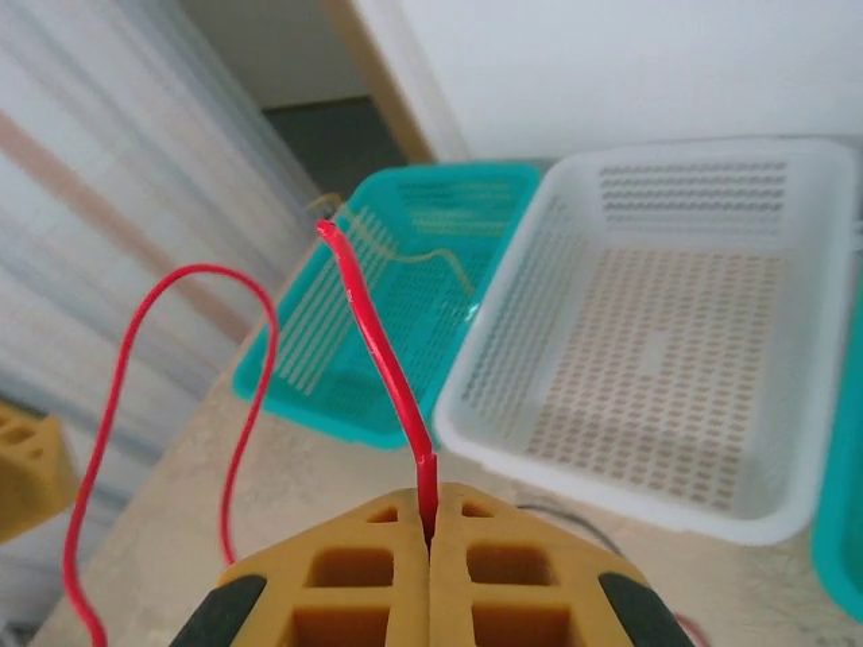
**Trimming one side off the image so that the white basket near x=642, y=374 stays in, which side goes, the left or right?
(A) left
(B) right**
(A)

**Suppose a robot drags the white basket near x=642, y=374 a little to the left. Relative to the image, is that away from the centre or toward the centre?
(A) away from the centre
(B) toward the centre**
(B)

